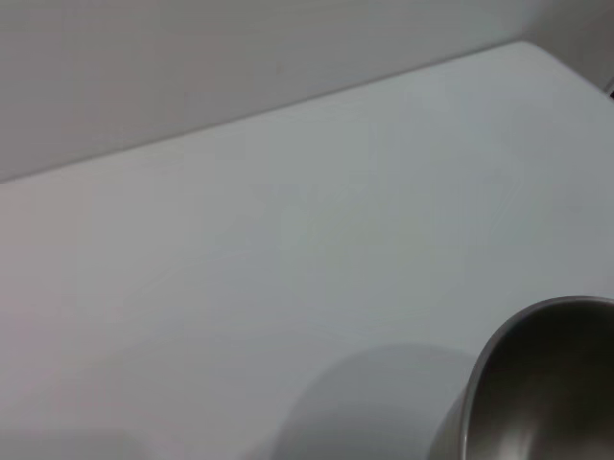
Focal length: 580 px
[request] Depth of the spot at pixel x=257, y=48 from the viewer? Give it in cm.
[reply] Close to 42.8 centimeters.
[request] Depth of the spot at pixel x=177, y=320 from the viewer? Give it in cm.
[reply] Close to 33.3 centimeters.
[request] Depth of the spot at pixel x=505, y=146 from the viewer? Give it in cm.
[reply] Close to 56.6 centimeters.
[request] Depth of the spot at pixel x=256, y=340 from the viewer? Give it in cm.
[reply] Close to 33.8 centimeters.
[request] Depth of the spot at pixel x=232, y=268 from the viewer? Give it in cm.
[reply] Close to 37.0 centimeters.
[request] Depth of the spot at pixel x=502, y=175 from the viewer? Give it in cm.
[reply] Close to 53.0 centimeters.
